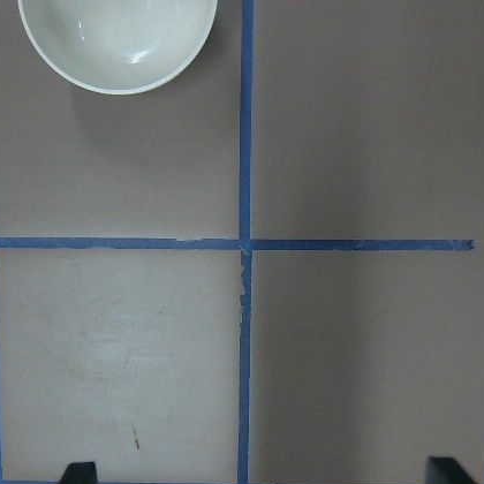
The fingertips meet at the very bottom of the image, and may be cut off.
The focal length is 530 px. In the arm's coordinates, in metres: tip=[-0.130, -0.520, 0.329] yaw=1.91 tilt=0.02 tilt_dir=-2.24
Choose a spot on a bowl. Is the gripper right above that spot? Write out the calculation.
Bowl: pixel (112, 46)
Where the gripper would land: (236, 305)
Error right in the image ≈ -0.106 m
Error up in the image ≈ 0.234 m
Image right, in the arm's axes = (cos(yaw), sin(yaw)) = (cos(1.91), sin(1.91)) = (-0.333, 0.943)
Image up, in the arm's axes = (-sin(yaw), cos(yaw)) = (-0.943, -0.333)
Move = error right × image right + error up × image up = -0.106 × (-0.333, 0.943) + 0.234 × (-0.943, -0.333) = (-0.185, -0.178) m
Goal = tip + move = (-0.130, -0.520) + (-0.185, -0.178) = (-0.315, -0.698) m
Length of the move = √((-0.185)² + (-0.178)²) = 0.257 m
Lined up (within 0.02 m)? 0.257 ≥ 0.02, so no
